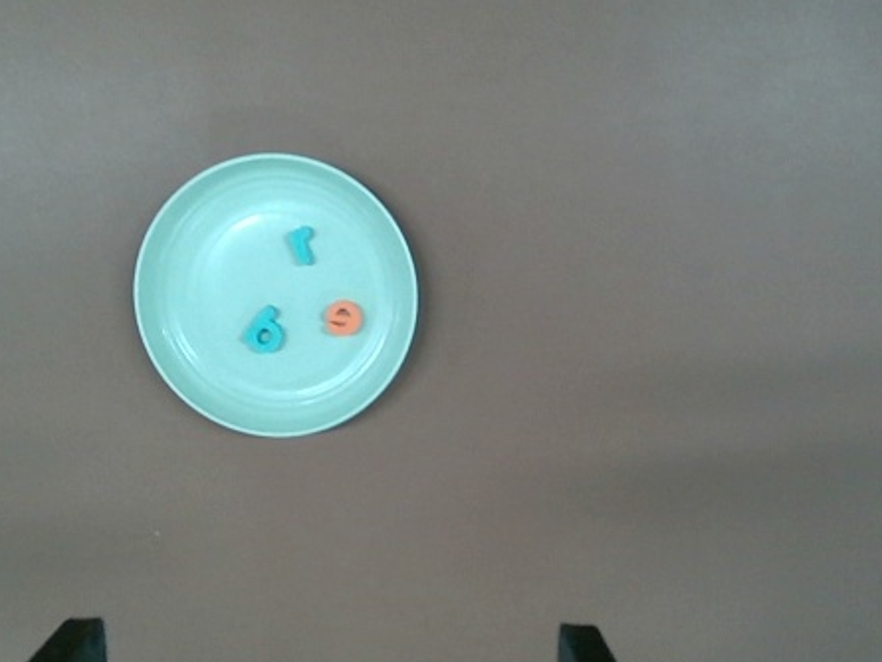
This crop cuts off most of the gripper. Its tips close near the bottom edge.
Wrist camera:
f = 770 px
[request] Left/right offset of the blue plate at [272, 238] with respect to the end effector in centimetres?
[reply] 6.9 cm to the left
[request] Find the depth of the blue plate. Report lengths in centimetres.
[reply] approximately 54.8 cm
